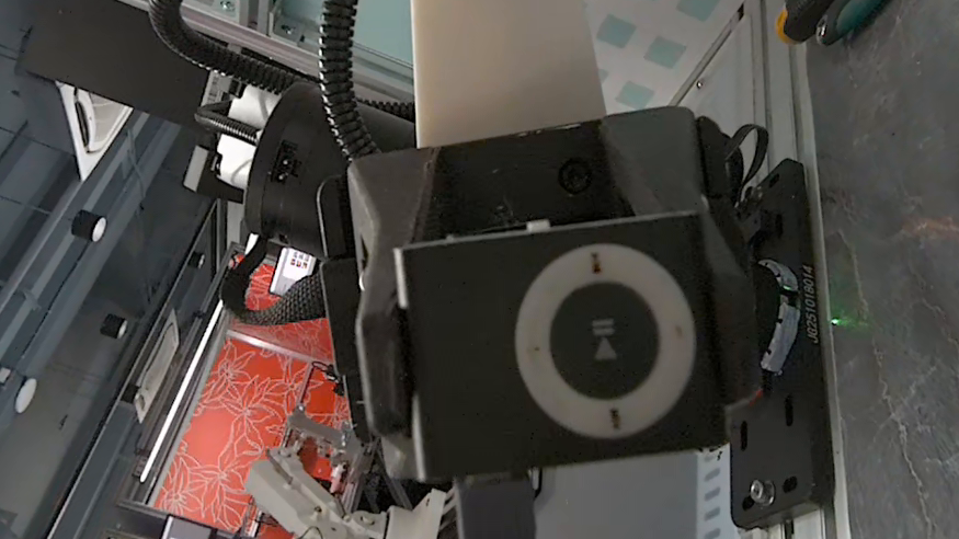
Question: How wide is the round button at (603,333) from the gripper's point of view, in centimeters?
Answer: 1.3 centimetres.

